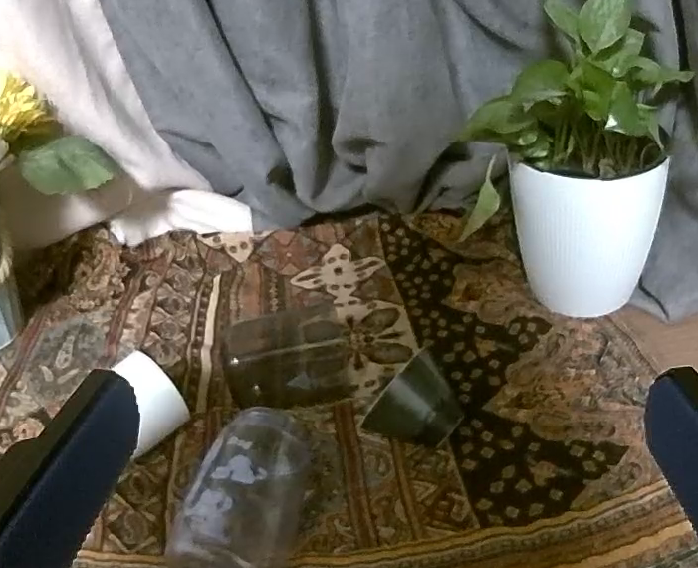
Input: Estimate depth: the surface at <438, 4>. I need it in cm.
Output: About 55.7 centimeters
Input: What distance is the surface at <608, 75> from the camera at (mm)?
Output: About 374 millimeters
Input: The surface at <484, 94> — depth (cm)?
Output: About 60.6 centimeters
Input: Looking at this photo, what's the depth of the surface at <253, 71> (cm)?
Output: About 54.5 centimeters
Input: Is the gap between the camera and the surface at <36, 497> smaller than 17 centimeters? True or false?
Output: True
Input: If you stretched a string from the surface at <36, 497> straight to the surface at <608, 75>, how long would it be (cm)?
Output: About 40.9 centimeters
